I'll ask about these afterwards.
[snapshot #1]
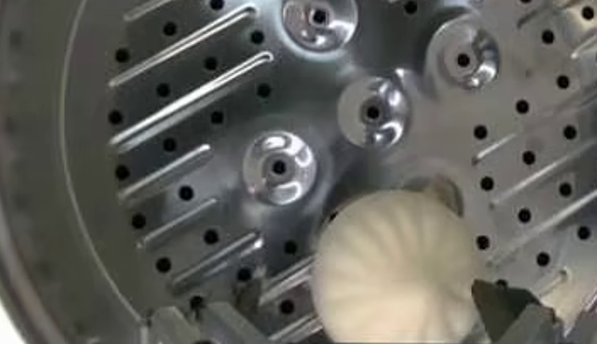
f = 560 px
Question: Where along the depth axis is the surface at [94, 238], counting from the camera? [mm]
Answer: Roughly 258 mm.

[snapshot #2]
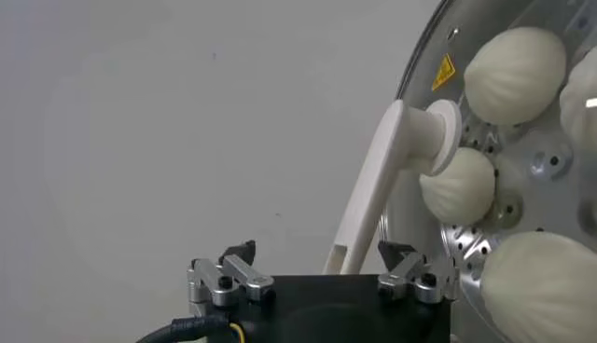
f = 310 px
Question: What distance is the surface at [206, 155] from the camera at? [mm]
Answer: I'd estimate 465 mm.

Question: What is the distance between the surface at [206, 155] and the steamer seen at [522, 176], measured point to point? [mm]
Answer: Around 392 mm.

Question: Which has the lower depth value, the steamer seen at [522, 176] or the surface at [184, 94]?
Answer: The steamer seen at [522, 176] is the nearer one.

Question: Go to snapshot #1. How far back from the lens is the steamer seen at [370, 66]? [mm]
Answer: 262 mm or so.

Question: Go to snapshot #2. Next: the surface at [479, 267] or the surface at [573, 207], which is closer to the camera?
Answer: The surface at [573, 207] is the nearer one.

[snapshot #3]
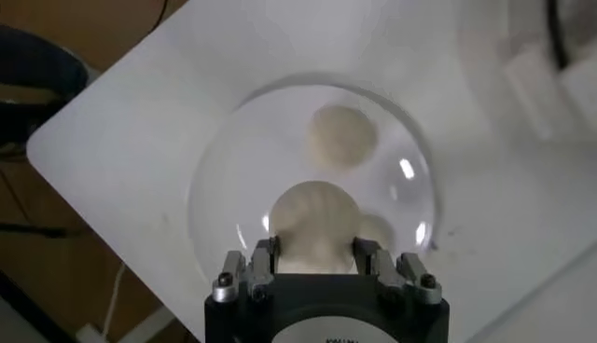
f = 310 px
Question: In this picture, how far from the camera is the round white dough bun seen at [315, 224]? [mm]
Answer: 231 mm, roughly.

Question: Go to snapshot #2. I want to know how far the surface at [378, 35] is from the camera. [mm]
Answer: It's roughly 518 mm from the lens.

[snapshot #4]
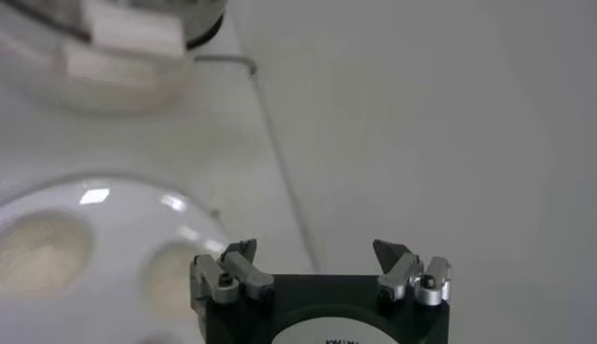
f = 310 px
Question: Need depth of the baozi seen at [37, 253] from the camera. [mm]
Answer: That's 314 mm.

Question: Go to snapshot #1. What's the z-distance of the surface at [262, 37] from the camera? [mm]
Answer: About 262 mm.

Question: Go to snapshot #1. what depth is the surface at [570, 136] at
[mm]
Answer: About 264 mm.

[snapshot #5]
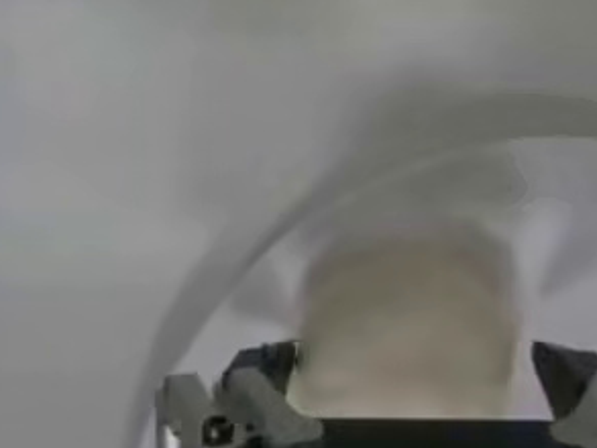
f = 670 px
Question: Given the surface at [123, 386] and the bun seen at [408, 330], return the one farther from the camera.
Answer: The surface at [123, 386] is more distant.

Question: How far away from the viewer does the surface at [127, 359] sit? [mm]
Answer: 273 mm from the camera.

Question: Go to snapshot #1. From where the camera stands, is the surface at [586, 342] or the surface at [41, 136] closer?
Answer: The surface at [586, 342] is closer.

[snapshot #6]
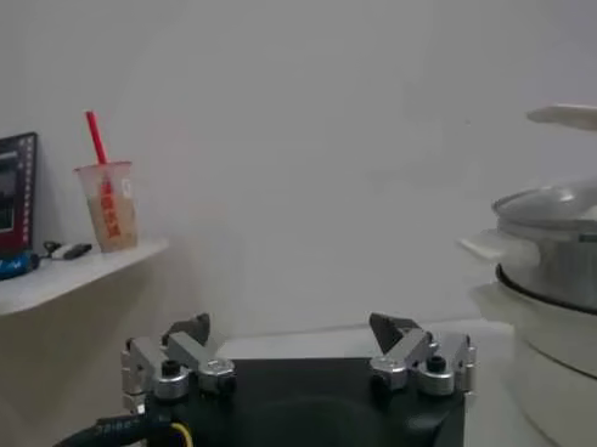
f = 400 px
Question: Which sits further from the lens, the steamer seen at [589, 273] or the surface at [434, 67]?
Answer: The surface at [434, 67] is more distant.

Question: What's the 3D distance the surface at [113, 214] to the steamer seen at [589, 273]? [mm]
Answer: Somewhere around 584 mm.

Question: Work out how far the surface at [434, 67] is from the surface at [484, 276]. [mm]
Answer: Around 349 mm, point to point.

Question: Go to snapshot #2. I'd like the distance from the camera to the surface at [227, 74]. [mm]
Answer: The surface at [227, 74] sits about 475 mm away.

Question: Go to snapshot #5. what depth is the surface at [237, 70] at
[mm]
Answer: That's 278 mm.

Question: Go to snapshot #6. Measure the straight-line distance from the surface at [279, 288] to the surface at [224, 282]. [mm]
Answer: Best guess: 105 mm.

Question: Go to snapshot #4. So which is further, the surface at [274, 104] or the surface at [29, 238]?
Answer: The surface at [274, 104] lies farther out.

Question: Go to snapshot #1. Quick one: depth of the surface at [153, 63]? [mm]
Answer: Maybe 262 mm.

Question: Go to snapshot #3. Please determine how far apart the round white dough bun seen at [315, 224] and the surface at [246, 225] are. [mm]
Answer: Somewhere around 200 mm.

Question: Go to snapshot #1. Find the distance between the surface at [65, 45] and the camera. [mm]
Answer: It's 253 mm away.

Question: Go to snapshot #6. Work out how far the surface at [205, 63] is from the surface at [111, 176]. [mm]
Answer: Approximately 257 mm.

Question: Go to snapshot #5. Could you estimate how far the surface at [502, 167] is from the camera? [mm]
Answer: I'd say 242 mm.

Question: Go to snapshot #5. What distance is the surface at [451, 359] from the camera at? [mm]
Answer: About 234 mm.

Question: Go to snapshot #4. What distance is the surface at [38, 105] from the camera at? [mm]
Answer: Roughly 364 mm.

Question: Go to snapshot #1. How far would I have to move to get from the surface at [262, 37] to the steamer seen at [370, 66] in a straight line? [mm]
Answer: Straight line: 53 mm.

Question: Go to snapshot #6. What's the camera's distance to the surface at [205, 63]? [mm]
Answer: It's roughly 684 mm from the lens.

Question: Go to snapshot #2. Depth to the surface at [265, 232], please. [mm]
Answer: That's 475 mm.

